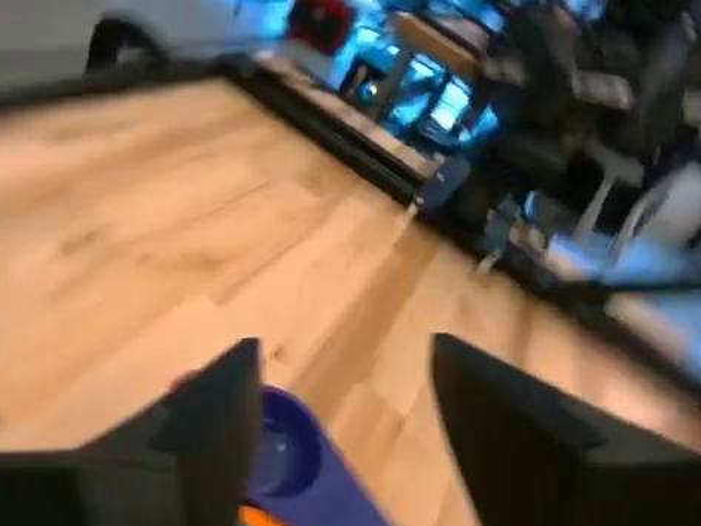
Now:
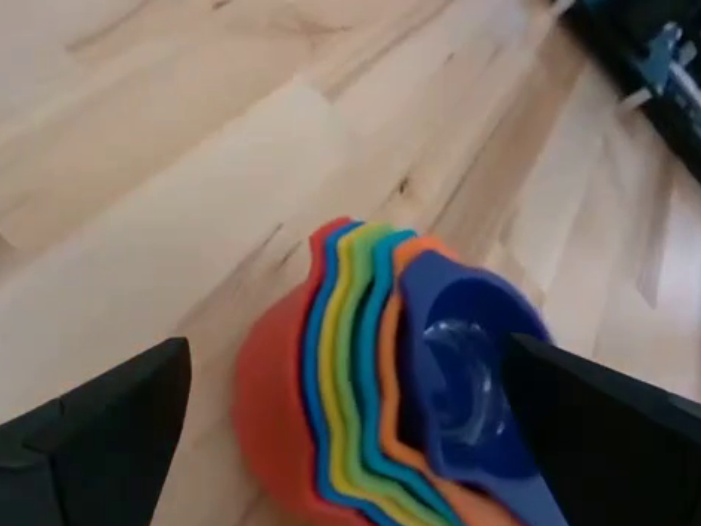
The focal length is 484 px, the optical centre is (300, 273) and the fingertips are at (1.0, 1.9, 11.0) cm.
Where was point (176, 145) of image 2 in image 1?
[108, 348]
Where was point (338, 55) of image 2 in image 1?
[227, 275]
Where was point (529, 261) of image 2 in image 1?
[390, 392]
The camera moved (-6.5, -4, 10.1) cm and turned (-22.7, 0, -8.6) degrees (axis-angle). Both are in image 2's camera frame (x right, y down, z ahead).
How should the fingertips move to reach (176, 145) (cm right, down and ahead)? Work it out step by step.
In image 1: (108, 348)
Lens distortion: small
Without the rotation = (108, 348) rotated by (22.7, 0, 8.6) degrees = (108, 123)
Parallax in x = 108 - 176 = -68 px
Pixels from centre = 108 - 300 = -192 px
Depth = (focal length · move right - pixels from centre · move ahead) / parallax = (484 · (-6.5) - (-192) · 10.1) / (-68) = (-3146 - (-1939.2)) / (-68) = -1206.8 / (-68) = 17.7 cm
Right of the camera = (x - centre x) · depth / focal length = (176 - 300) · 17.7 / 484 = -4.5 cm
Down from the camera = (y - centre y) · depth / focal length = (145 - 273) · 17.7 / 484 = -4.7 cm
From the fingertips = (right, down, depth) - fingertips = (-4.5, -4.7, 17.7) - (1.0, 1.9, 11.0) = (-5.5, -6.6, 6.7) cm
Between the fingers? no
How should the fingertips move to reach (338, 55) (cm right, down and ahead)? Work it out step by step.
In image 1: (227, 275)
Lens distortion: small
Without the rotation = (227, 275) rotated by (22.7, 0, 8.6) degrees = (237, 61)
Parallax in x = 237 - 338 = -101 px
Pixels from centre = 237 - 300 = -63 px
Depth = (focal length · move right - pixels from centre · move ahead) / parallax = (484 · (-6.5) - (-63) · 10.1) / (-101) = (-3146 - (-636.3)) / (-101) = -2509.7 / (-101) = 24.8 cm
Right of the camera = (x - centre x) · depth / focal length = (338 - 300) · 24.8 / 484 = 1.9 cm
Down from the camera = (y - centre y) · depth / focal length = (55 - 273) · 24.8 / 484 = -11.2 cm
From the fingertips = (right, down, depth) - fingertips = (1.9, -11.2, 24.8) - (1.0, 1.9, 11.0) = (0.9, -13.1, 13.8) cm
Between the fingers? no
